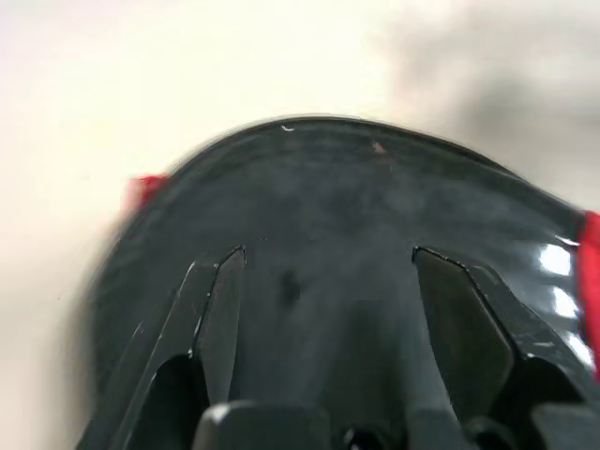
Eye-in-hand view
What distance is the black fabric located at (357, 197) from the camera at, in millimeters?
164 mm
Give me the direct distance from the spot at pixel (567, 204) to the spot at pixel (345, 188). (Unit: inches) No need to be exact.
4 in
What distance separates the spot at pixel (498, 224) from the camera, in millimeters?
156 mm
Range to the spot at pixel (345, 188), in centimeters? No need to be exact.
17 cm
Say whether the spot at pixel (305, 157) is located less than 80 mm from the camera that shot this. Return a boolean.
false
